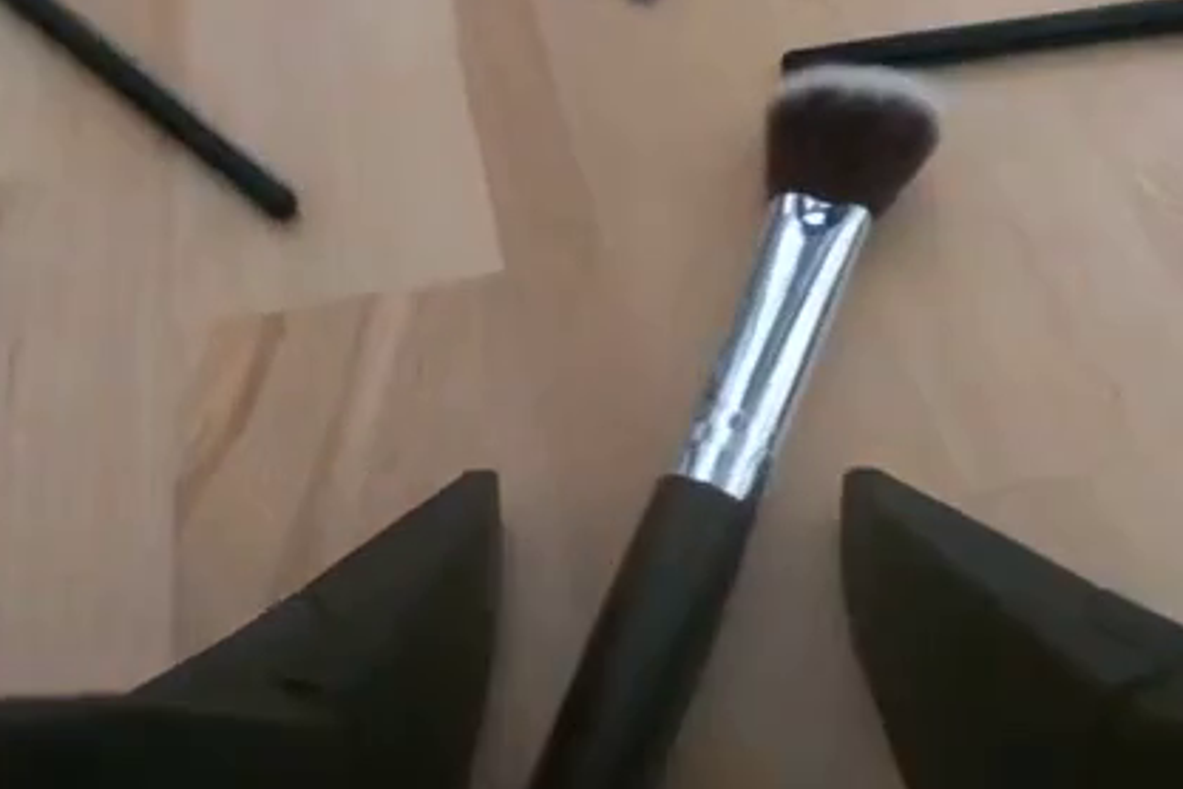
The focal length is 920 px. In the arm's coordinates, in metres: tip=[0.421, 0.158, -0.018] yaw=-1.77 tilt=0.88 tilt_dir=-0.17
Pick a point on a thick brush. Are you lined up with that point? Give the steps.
Thick brush: pixel (756, 378)
Spot straight below the gripper: (679, 510)
Gap right in the image ≈ 0.009 m
Gap up in the image ≈ 0.011 m
Image right, in the arm's axes = (cos(yaw), sin(yaw)) = (cos(-1.77), sin(-1.77)) = (-0.198, -0.980)
Image up, in the arm's axes = (-sin(yaw), cos(yaw)) = (0.980, -0.198)
Move = gap right * image right + gap up * image up = 0.009 * (-0.198, -0.980) + 0.011 * (0.980, -0.198) = (0.009, -0.011) m
New position = tip + move = (0.421, 0.158) + (0.009, -0.011) = (0.430, 0.147) m
Distance to move = sqrt(0.009^2 + (-0.011)^2) = 0.014 m
Lined up (within 0.02 m)? 0.014 < 0.02, so yes
